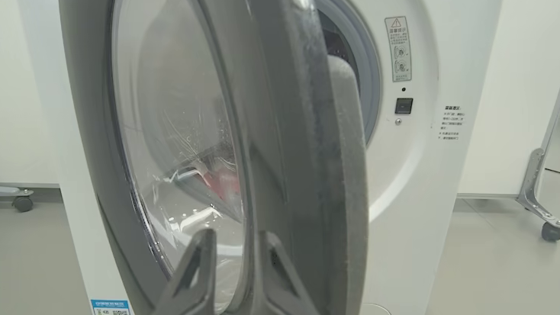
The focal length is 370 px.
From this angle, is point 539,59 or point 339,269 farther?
point 539,59

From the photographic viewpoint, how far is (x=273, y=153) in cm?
11.5

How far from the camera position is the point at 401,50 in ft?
1.60

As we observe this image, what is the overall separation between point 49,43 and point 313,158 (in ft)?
1.53

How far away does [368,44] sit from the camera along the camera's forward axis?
1.583 feet

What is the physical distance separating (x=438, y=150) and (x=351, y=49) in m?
0.18

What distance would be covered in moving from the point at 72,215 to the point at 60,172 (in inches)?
2.66

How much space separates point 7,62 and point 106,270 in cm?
83.4

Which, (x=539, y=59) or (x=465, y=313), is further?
(x=539, y=59)

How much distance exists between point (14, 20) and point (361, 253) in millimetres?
1215

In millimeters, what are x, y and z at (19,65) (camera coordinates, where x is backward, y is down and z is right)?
(-1029, -267, -748)

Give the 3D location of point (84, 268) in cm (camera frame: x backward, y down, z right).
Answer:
(-54.5, 17.6, -30.9)

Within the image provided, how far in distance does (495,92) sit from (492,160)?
0.21m

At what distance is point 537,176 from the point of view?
1.20 metres

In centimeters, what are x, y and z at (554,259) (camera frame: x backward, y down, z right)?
(-100.6, 27.0, 71.9)

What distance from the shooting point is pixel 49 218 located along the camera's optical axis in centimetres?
109.5

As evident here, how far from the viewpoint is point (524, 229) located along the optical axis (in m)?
1.16

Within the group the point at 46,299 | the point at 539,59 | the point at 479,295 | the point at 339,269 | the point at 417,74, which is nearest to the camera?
the point at 339,269

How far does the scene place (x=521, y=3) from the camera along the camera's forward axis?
39.75 inches

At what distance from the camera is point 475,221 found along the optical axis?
3.946ft

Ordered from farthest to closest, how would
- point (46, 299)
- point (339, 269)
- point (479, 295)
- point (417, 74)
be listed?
1. point (479, 295)
2. point (46, 299)
3. point (417, 74)
4. point (339, 269)

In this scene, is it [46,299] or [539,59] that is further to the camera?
[539,59]

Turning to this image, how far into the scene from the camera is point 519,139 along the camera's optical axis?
1.15m
